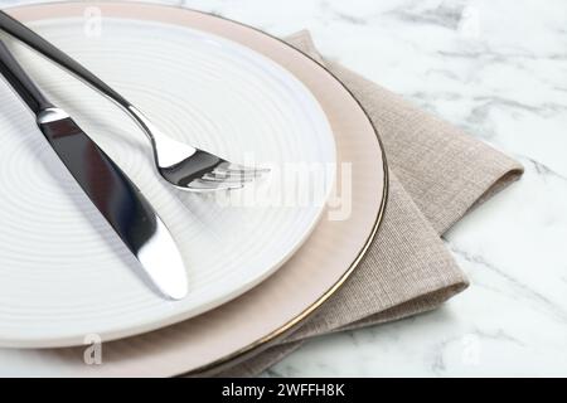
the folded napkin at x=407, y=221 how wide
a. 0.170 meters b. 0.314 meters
a
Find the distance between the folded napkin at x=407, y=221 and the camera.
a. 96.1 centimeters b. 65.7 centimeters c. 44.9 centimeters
b
